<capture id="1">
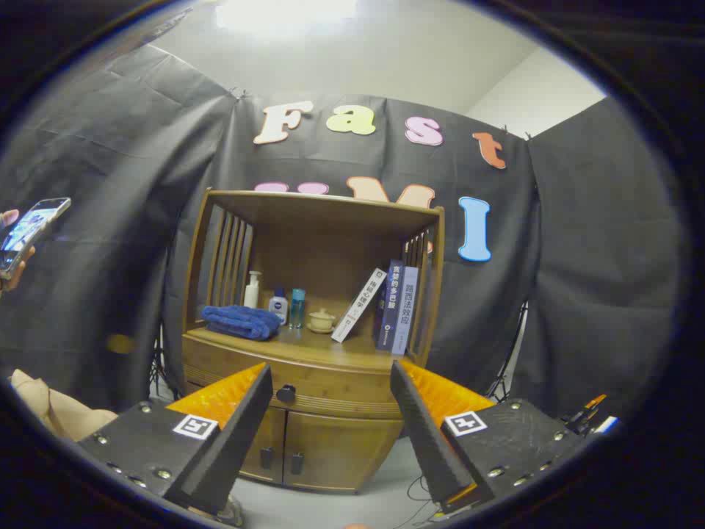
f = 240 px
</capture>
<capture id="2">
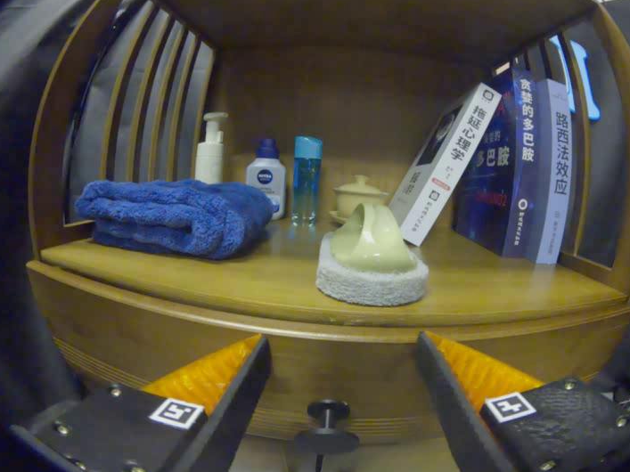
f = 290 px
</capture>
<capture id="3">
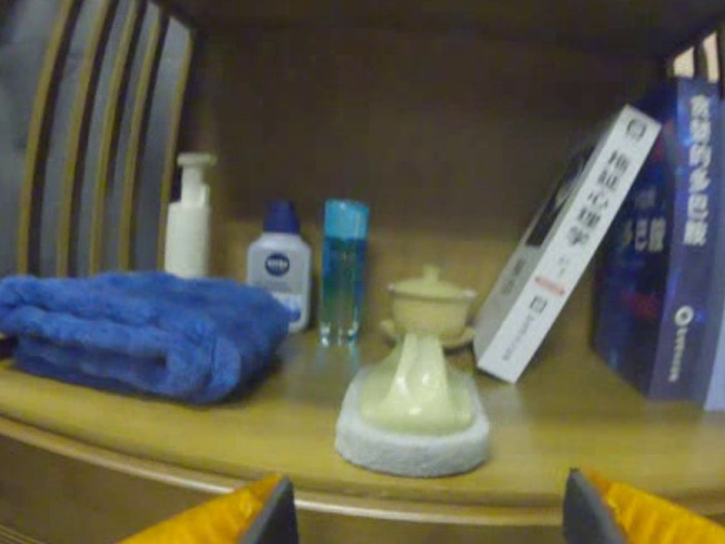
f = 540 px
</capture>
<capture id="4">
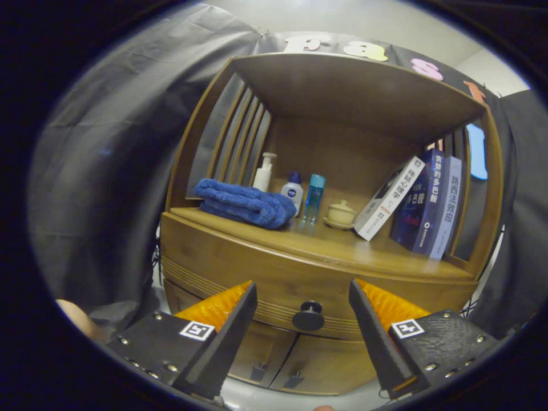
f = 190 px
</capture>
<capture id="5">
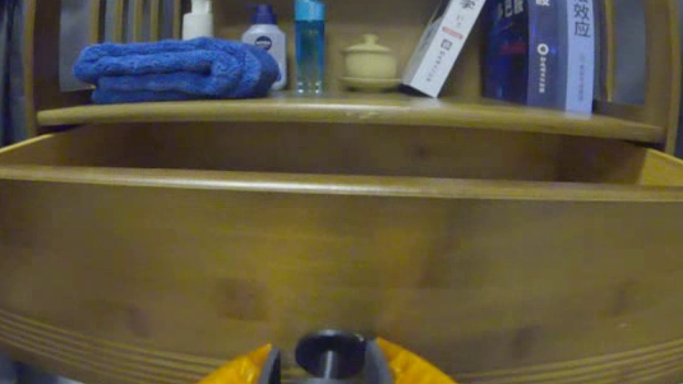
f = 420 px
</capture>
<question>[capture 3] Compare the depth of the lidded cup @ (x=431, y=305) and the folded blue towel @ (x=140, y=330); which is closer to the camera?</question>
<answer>The folded blue towel</answer>
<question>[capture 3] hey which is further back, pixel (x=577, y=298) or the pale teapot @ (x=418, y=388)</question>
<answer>Pixel (x=577, y=298)</answer>
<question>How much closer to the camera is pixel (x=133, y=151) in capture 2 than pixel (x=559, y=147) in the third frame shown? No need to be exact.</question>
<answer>231 millimetres</answer>
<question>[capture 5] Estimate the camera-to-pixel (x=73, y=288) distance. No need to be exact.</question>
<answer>Approximately 146 millimetres</answer>
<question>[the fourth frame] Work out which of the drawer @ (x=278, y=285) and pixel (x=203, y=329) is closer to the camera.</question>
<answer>Pixel (x=203, y=329)</answer>
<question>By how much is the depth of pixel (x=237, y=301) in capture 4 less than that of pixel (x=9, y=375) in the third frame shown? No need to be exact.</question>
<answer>184 millimetres</answer>
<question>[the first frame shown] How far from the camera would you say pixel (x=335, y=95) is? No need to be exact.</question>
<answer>Approximately 964 millimetres</answer>
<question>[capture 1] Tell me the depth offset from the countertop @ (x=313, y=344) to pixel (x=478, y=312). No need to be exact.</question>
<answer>Approximately 251 millimetres</answer>
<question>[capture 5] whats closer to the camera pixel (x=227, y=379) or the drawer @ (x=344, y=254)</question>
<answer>Pixel (x=227, y=379)</answer>
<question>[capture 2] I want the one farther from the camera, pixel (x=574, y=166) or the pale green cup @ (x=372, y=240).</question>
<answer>Pixel (x=574, y=166)</answer>
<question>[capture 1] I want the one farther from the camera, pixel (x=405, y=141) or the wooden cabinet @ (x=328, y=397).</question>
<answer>Pixel (x=405, y=141)</answer>
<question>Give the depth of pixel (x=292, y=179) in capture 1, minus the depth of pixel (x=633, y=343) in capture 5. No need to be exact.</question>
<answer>739 millimetres</answer>
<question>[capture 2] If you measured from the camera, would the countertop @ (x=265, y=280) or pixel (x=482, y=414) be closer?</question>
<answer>Pixel (x=482, y=414)</answer>
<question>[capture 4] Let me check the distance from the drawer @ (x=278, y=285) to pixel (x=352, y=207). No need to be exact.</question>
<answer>Approximately 400 millimetres</answer>
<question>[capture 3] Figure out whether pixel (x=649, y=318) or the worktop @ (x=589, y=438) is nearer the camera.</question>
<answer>The worktop @ (x=589, y=438)</answer>
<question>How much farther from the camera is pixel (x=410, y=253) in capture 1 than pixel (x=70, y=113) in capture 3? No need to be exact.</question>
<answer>325 millimetres</answer>
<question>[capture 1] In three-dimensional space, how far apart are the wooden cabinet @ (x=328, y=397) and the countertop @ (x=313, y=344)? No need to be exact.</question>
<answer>Approximately 175 millimetres</answer>
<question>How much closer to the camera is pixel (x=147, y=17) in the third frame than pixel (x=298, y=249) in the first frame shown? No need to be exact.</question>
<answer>362 millimetres</answer>
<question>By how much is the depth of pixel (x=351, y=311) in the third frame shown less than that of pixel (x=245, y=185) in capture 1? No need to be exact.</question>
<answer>397 millimetres</answer>
